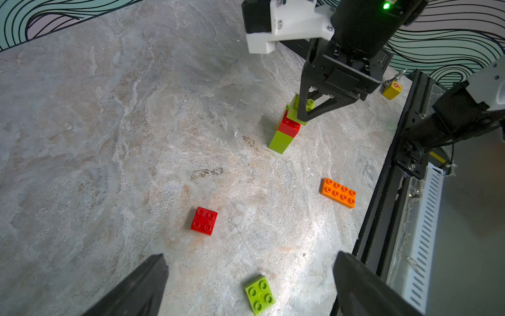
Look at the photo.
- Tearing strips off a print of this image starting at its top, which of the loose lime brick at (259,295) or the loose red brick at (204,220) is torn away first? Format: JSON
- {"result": "the loose red brick"}
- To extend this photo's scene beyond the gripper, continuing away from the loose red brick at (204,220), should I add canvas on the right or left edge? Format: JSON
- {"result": "right"}
